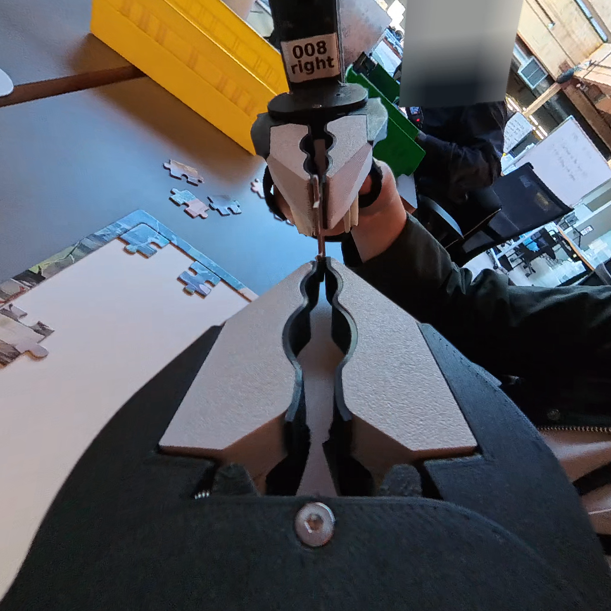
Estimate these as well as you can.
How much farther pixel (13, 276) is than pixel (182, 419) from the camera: 172 mm.
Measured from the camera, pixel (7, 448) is 197 mm away.
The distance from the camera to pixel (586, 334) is 353 mm.
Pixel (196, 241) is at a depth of 367 mm.
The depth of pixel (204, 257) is 358 mm.
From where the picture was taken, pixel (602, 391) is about 337 mm away.
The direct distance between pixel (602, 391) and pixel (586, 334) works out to 61 mm.
